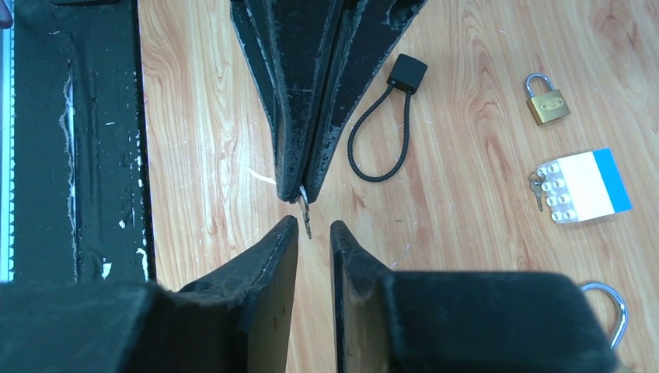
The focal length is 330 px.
L/R of the small brass padlock near (548, 105) w.r.t. gripper - Right.
the small brass padlock near (548, 105) offset from fingertips along pointing direction - 21.7 cm.
